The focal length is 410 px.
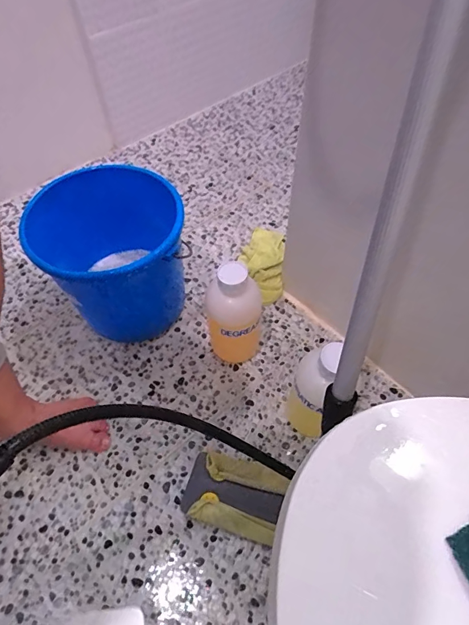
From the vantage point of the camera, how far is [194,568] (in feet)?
1.996

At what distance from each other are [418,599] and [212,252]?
791mm

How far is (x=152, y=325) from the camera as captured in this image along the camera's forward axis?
0.781 meters

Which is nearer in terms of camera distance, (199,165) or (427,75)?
(427,75)

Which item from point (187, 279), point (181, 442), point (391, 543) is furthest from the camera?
point (187, 279)

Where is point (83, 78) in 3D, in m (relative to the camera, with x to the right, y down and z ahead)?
(-0.363, -0.561, 0.980)

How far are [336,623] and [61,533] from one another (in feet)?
1.788

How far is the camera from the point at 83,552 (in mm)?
620

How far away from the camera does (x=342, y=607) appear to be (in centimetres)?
23.6

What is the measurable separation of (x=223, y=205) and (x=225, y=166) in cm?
15.2

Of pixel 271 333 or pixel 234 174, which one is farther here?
pixel 234 174

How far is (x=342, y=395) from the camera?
471mm

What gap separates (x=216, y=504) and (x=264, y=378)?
0.774ft

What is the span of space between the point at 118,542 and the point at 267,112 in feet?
3.847

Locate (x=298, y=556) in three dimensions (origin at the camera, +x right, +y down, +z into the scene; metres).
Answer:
(0.040, 0.151, 0.252)

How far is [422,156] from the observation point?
1.426 feet

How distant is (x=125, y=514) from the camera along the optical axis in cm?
64.7

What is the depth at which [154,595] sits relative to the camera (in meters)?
0.591

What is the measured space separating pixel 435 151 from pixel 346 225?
0.823 ft

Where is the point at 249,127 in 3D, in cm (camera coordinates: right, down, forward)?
(4.2, -53.9, 119.2)

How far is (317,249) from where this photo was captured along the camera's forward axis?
772mm

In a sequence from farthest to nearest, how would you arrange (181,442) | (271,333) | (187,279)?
(187,279), (271,333), (181,442)

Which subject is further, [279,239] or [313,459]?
[279,239]
